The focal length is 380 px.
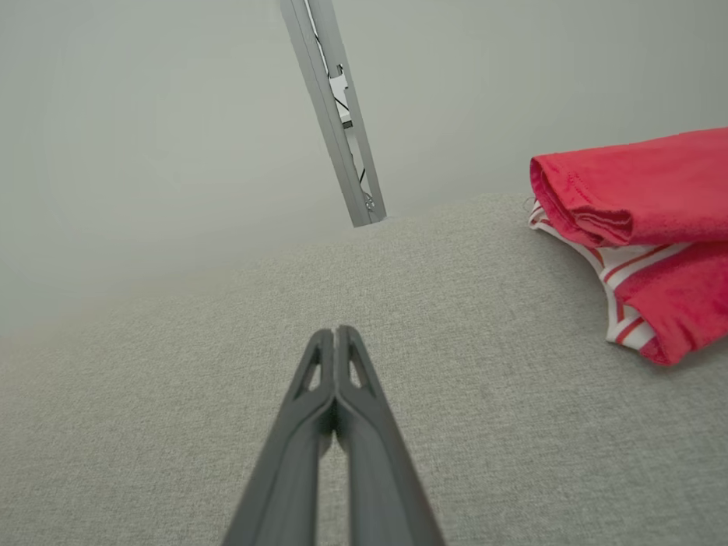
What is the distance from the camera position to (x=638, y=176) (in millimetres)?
235

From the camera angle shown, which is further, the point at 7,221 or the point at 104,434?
the point at 7,221

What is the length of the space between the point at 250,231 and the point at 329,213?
0.162 metres

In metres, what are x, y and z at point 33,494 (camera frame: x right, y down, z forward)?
(-0.213, 0.142, 0.213)

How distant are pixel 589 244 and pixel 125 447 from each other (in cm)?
30.2

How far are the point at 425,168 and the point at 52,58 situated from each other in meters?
0.635

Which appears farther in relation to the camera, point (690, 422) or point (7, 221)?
point (7, 221)

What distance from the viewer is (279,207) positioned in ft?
2.381

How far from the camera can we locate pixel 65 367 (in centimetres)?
34.3

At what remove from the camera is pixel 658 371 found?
0.605 feet

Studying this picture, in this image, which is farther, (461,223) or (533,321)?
(461,223)

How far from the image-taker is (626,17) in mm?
587

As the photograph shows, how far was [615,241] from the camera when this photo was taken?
0.604 ft

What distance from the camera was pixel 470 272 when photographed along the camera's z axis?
0.286 meters

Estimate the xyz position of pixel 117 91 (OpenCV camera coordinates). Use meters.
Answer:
(-0.406, -0.299, 0.615)

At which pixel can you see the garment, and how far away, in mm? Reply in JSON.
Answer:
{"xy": [696, 228], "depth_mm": 169}

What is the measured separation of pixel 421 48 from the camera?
60.9cm

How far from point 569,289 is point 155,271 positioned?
2.592 feet
